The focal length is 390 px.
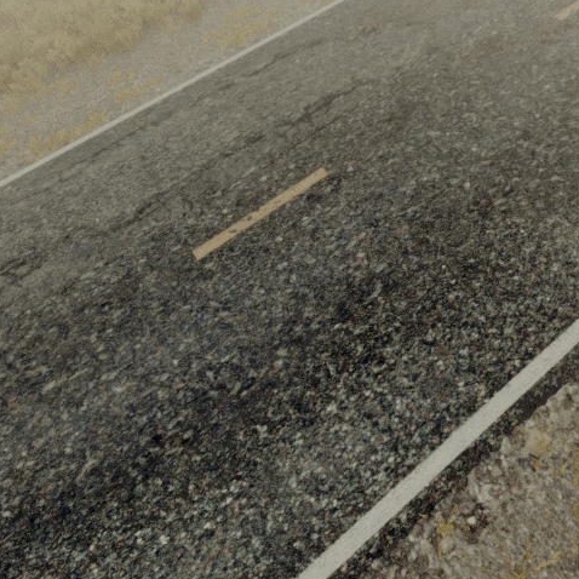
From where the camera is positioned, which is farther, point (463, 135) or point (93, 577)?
point (463, 135)

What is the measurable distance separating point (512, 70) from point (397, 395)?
5516 millimetres

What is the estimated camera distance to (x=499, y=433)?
157 inches

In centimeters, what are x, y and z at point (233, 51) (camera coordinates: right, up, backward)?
(-114, 489, -759)

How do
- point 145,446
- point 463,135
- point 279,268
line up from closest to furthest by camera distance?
point 145,446 → point 279,268 → point 463,135

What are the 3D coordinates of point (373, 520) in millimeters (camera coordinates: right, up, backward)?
(803, -2147, -3821)

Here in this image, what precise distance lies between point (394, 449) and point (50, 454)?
3.66 meters

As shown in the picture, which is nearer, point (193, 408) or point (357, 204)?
point (193, 408)

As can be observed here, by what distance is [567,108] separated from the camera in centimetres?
537

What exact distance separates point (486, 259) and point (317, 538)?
3.52m

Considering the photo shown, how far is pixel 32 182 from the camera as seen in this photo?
654 centimetres

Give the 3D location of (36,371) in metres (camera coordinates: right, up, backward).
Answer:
(-3.02, -0.95, -4.90)

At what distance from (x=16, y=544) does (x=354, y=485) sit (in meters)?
3.37

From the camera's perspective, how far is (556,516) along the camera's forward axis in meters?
3.72

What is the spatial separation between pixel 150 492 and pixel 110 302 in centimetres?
231

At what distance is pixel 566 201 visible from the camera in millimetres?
4792

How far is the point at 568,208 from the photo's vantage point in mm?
4747

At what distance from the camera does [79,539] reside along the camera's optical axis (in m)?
4.10

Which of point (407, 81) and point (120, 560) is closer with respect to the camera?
point (120, 560)

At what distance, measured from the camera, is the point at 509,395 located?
4.05 metres

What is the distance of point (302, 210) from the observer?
531 centimetres

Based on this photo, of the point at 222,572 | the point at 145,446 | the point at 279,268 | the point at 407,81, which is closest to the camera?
the point at 222,572

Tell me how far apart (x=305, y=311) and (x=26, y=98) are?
7793 mm
